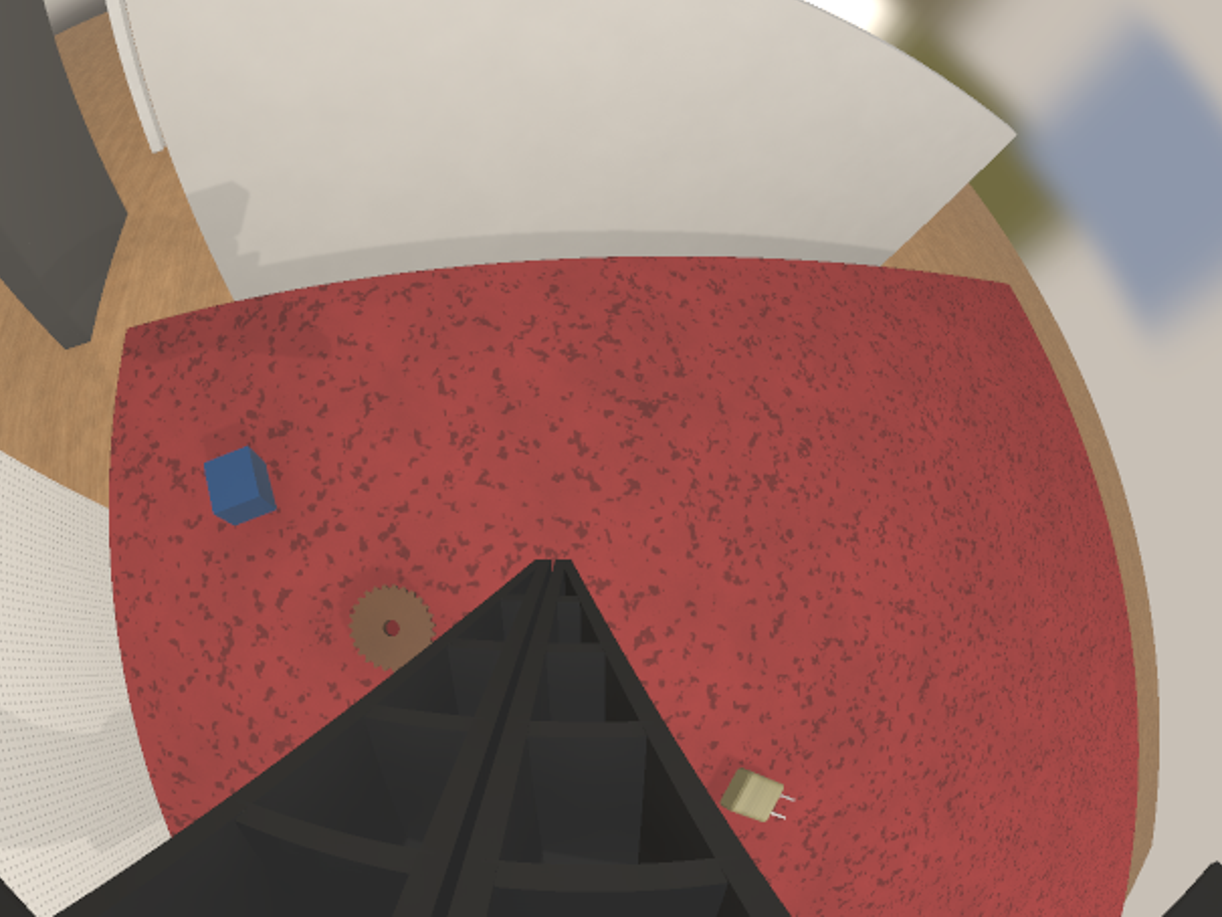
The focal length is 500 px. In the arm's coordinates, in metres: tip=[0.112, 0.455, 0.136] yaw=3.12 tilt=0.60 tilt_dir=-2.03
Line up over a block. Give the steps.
Block: at (239, 485)
Going straight down, the gripper lands at: (496, 606)
Gap right in the image ≈ -0.140 m
Gap up in the image ≈ 0.044 m
Image right, in the arm's axes = (cos(yaw), sin(yaw)) = (cos(3.12), sin(3.12)) = (-1.000, 0.022)
Image up, in the arm's axes = (-sin(yaw), cos(yaw)) = (-0.022, -1.000)
Move = gap right × image right + gap up × image up = -0.140 × (-1.000, 0.022) + 0.044 × (-0.022, -1.000) = (0.139, -0.047) m
New position = tip + move = (0.112, 0.455) + (0.139, -0.047) = (0.251, 0.408) m
Distance to move = √(0.139² + (-0.047)²) = 0.147 m
Lined up before the move (within 0.02 m)? 0.147 ≥ 0.02, so no
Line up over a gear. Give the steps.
Gear: at (376, 625)
Going straight down, the gripper lands at: (496, 606)
Gap right in the image ≈ -0.061 m
Gap up in the image ≈ -0.014 m
Image right, in the arm's axes = (cos(yaw), sin(yaw)) = (cos(3.12), sin(3.12)) = (-1.000, 0.022)
Image up, in the arm's axes = (-sin(yaw), cos(yaw)) = (-0.022, -1.000)
Move = gap right × image right + gap up × image up = -0.061 × (-1.000, 0.022) + (-0.014) × (-0.022, -1.000) = (0.061, 0.013) m
New position = tip + move = (0.112, 0.455) + (0.061, 0.013) = (0.173, 0.468) m
Distance to move = √(0.061² + 0.013²) = 0.062 m
Lined up before the move (within 0.02 m)? 0.062 ≥ 0.02, so no
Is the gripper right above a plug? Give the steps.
Plug: at (752, 794)
Going straight down, the gripper lands at: (496, 606)
Gap right in the image ≈ 0.143 m
Gap up in the image ≈ -0.118 m
Image right, in the arm's axes = (cos(yaw), sin(yaw)) = (cos(3.12), sin(3.12)) = (-1.000, 0.022)
Image up, in the arm's axes = (-sin(yaw), cos(yaw)) = (-0.022, -1.000)
Move = gap right × image right + gap up × image up = 0.143 × (-1.000, 0.022) + (-0.118) × (-0.022, -1.000) = (-0.140, 0.121) m
New position = tip + move = (0.112, 0.455) + (-0.140, 0.121) = (-0.028, 0.576) m
Distance to move = √((-0.140)² + 0.121²) = 0.185 m
Lined up (within 0.02 m)? 0.185 ≥ 0.02, so no
